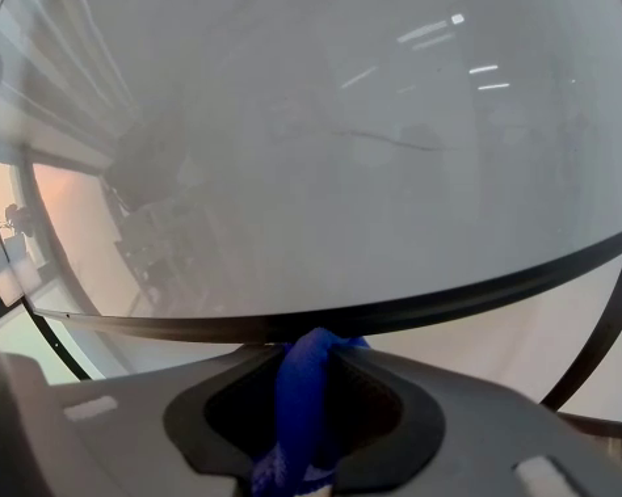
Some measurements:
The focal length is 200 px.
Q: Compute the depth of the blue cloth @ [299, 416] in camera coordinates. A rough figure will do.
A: 8cm
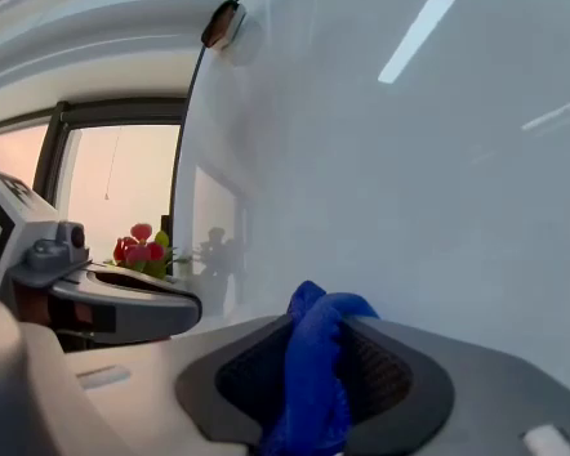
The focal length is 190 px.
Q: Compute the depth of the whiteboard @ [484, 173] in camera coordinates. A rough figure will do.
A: 8cm
